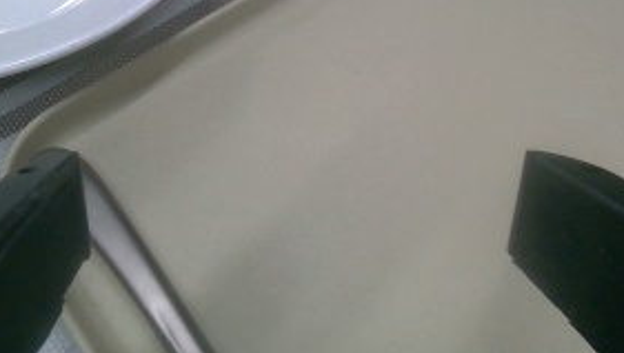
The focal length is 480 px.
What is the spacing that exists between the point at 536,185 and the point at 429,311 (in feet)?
0.27

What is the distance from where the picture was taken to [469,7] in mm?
226

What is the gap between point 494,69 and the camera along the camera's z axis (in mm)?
210

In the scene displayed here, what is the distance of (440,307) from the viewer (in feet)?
0.53

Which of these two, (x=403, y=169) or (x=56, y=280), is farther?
(x=403, y=169)

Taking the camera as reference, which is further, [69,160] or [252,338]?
[252,338]

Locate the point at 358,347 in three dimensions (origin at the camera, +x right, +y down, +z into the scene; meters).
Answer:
(0.013, 0.051, 0.152)

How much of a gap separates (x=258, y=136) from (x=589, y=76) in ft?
0.47

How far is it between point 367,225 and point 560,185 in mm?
90

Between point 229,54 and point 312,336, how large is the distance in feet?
0.38

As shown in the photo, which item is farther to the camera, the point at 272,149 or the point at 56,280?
the point at 272,149

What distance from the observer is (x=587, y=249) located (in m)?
0.08

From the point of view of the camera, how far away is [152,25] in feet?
0.67

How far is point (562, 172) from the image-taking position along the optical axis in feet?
0.28

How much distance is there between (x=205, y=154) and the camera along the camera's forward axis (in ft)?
0.57

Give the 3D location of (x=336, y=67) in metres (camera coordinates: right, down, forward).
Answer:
(0.010, -0.045, 0.200)

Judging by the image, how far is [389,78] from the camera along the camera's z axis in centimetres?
20.1

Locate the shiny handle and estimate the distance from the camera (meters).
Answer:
[158, 303], 0.149 meters
